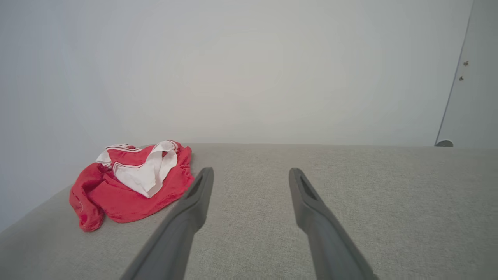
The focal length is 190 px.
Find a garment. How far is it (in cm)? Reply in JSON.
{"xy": [134, 168], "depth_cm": 40.5}
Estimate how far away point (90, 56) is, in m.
0.750
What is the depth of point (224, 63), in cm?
61.2
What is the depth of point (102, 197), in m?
0.332
